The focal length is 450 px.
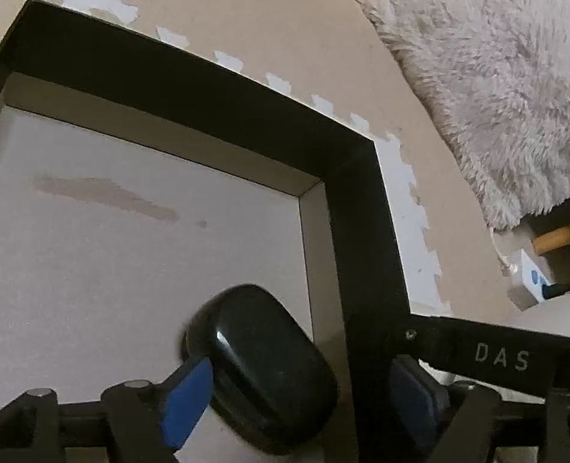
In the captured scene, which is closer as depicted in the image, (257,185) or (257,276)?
(257,276)

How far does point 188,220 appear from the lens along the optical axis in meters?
0.23

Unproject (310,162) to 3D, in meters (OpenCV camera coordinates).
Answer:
(0.015, -0.041, 0.263)

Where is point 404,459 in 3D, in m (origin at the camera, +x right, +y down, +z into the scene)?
(0.054, 0.103, 0.178)

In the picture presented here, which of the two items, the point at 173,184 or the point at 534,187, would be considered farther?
the point at 534,187

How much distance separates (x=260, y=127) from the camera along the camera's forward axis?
9.30 inches

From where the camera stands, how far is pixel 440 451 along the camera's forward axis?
2.70 inches

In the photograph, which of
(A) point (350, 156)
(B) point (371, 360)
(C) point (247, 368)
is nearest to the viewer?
(C) point (247, 368)

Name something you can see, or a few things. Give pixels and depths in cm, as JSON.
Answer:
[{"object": "black rounded mouse", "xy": [261, 364], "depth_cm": 18.7}, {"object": "fluffy cushion", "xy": [535, 62], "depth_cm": 43.9}, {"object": "black box", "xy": [207, 81], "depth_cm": 20.4}]

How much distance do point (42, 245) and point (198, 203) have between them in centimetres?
9.1

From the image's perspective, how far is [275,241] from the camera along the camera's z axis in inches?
10.45

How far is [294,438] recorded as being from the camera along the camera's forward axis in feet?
0.60

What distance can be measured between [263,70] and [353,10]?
0.29 meters

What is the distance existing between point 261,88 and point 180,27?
14.5 cm

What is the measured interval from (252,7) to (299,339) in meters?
0.32

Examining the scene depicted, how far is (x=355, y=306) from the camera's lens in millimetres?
231

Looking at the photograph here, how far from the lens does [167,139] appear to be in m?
0.23

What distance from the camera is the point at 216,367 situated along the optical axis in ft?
0.60
